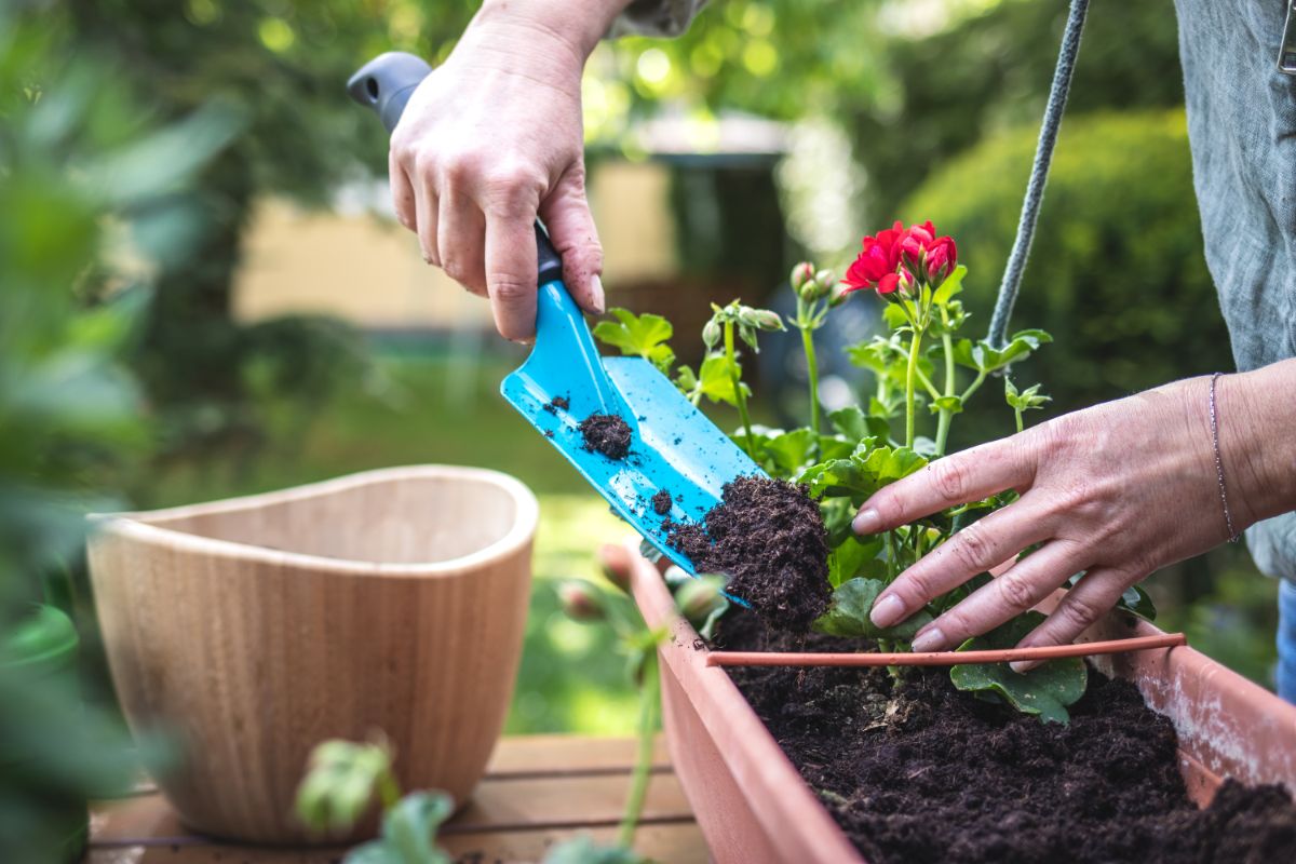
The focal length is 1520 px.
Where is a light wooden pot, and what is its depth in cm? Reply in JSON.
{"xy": [319, 632], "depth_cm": 68.0}
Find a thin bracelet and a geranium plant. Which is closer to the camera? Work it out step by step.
Thin bracelet: pixel (1219, 461), depth ≈ 56.4 cm
Geranium plant: pixel (882, 435), depth ≈ 69.1 cm
Compare the depths: 56.4 < 69.1
Closer to the camera: thin bracelet
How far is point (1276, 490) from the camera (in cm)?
56.7
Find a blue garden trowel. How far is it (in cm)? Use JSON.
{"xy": [592, 378], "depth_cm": 69.3}
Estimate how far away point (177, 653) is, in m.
0.683
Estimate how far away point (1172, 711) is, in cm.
57.8
